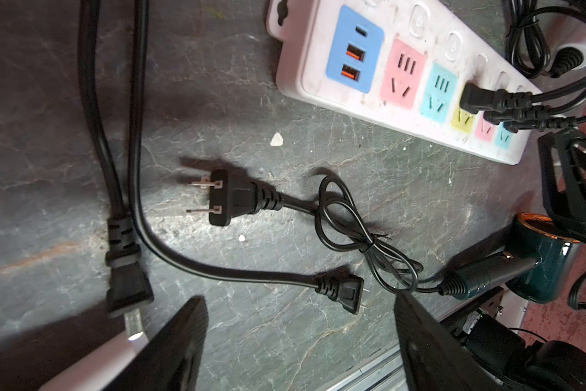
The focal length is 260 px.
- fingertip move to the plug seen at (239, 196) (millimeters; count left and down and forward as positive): [33, -10, 54]
